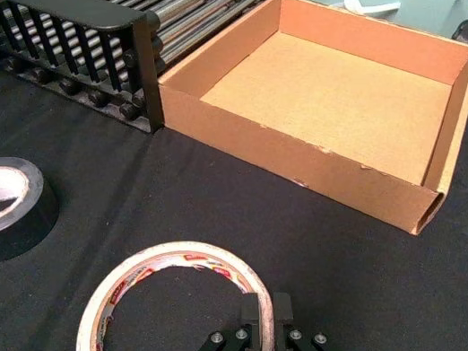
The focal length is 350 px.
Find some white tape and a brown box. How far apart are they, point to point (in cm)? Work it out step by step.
White tape: pixel (198, 256), depth ≈ 19.5 cm
Brown box: pixel (350, 104), depth ≈ 30.6 cm
Difference across the image ≈ 16.0 cm
Depth difference = 30.6 - 19.5 = 11.1 cm
Distance = √(difference across the image² + depth difference²) = √(16.0² + 11.1²) = 19.5 cm
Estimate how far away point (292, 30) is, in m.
0.380
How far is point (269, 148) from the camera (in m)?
0.233
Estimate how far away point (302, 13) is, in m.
0.363
